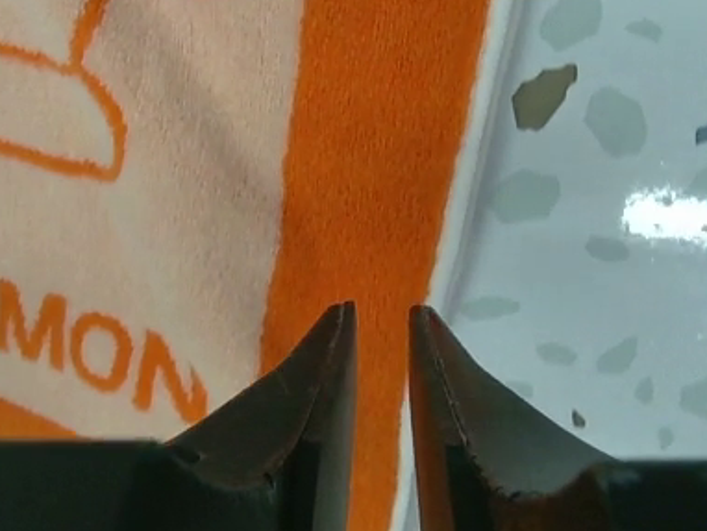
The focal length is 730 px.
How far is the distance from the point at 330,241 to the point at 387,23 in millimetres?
63

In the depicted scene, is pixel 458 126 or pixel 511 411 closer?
pixel 511 411

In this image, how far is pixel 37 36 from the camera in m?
0.20

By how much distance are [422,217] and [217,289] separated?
6.7 cm

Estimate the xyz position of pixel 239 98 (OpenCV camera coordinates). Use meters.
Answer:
(-0.031, -0.046, 0.201)

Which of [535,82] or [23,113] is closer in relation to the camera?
[535,82]

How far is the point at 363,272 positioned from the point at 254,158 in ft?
0.15

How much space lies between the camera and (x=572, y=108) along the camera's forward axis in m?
0.18

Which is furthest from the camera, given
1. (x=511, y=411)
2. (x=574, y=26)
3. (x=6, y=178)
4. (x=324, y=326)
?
(x=6, y=178)

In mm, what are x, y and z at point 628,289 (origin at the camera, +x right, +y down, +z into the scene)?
(76, 7, 199)

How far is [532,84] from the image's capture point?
184 mm

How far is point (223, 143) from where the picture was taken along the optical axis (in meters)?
0.21

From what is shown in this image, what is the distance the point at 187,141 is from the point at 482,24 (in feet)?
0.29

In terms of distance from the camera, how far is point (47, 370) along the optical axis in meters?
0.25

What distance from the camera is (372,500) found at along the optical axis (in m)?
0.24

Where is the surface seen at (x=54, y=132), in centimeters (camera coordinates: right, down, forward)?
(-8.7, -3.9, 21.4)

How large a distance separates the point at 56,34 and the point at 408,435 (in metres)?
0.15

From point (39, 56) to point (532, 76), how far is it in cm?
13.5

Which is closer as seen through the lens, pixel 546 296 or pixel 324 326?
pixel 324 326

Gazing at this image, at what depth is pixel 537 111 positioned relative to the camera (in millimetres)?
187

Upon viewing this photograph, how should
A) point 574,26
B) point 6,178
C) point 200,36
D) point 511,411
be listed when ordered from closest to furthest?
point 511,411, point 574,26, point 200,36, point 6,178

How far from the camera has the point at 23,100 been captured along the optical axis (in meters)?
0.21

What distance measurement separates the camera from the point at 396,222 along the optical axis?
0.20m
